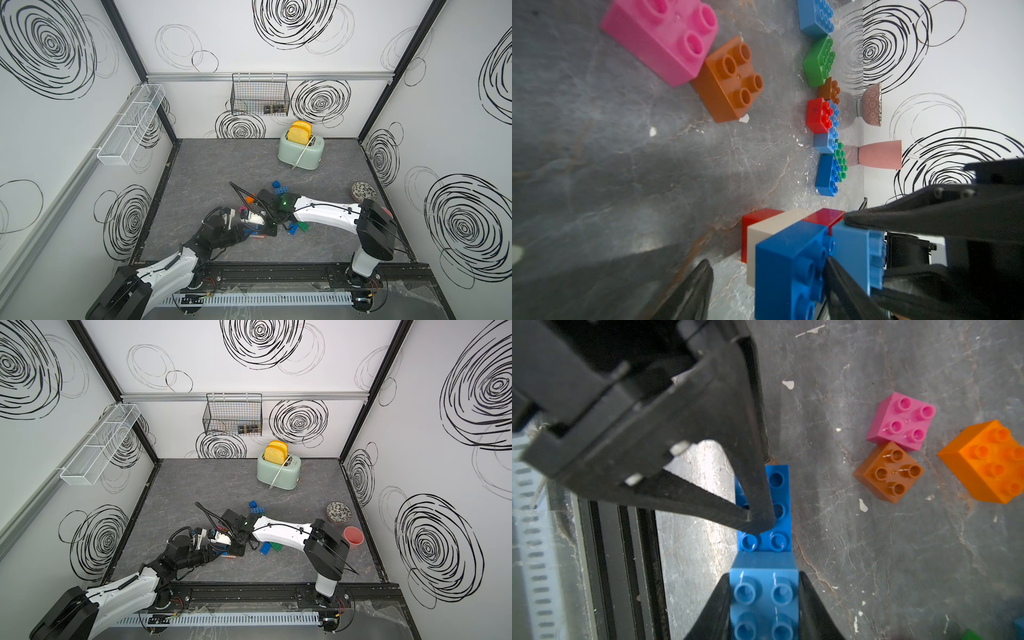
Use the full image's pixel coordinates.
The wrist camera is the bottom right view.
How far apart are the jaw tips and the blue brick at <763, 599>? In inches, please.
0.6
